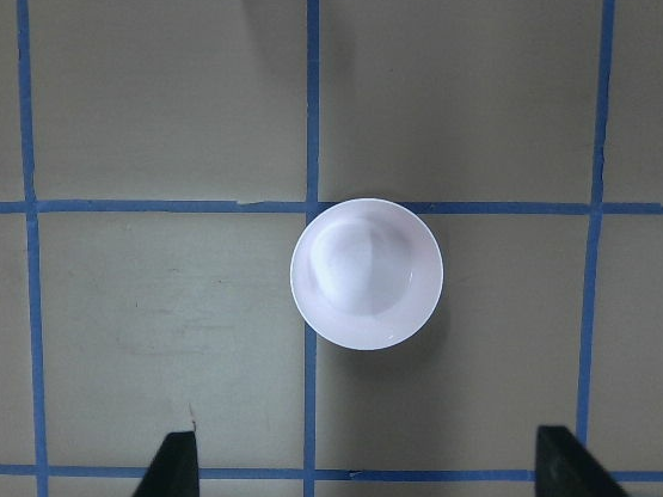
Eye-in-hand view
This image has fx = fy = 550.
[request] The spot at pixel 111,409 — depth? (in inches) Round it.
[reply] around 19 inches
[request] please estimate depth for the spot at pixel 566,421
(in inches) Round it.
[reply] around 19 inches
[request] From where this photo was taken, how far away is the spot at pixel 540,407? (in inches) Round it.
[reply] around 19 inches
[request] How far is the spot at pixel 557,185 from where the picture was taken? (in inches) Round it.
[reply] around 18 inches
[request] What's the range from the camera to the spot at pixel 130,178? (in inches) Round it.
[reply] around 18 inches
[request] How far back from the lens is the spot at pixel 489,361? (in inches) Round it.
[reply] around 19 inches
